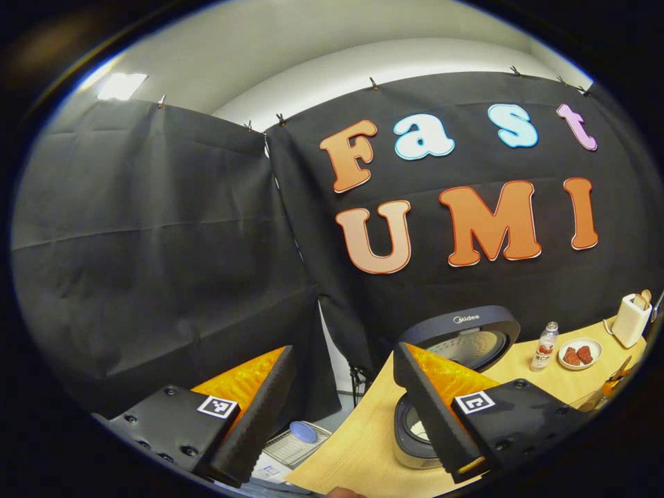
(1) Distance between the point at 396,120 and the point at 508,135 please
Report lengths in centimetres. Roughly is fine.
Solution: Around 45 cm.
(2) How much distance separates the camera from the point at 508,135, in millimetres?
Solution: Somewhere near 502 mm.
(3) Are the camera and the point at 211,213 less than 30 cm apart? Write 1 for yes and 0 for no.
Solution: 0
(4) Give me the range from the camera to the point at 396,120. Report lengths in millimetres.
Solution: Maybe 727 mm.
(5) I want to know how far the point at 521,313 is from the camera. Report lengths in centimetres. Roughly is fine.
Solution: Roughly 58 cm from the viewpoint.
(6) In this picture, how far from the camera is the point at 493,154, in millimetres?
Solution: About 563 mm.
